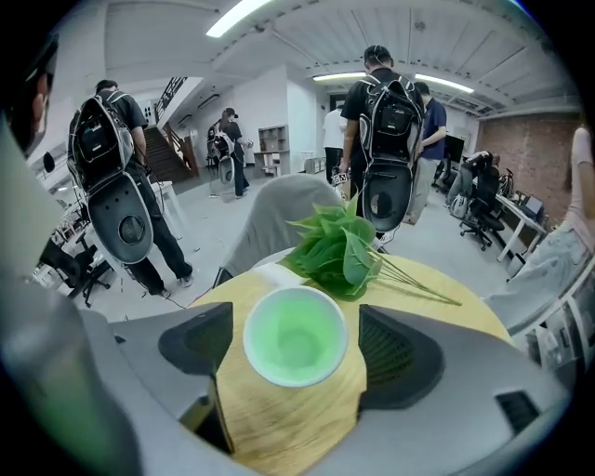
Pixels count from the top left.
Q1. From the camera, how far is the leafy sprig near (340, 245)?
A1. around 17.3 centimeters

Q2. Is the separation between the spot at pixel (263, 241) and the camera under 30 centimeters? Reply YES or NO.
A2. NO

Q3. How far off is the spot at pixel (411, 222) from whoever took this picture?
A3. around 166.0 centimeters

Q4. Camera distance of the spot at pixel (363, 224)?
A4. around 17.8 centimeters

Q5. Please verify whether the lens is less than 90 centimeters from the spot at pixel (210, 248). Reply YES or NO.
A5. NO

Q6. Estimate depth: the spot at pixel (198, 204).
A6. around 254.1 centimeters

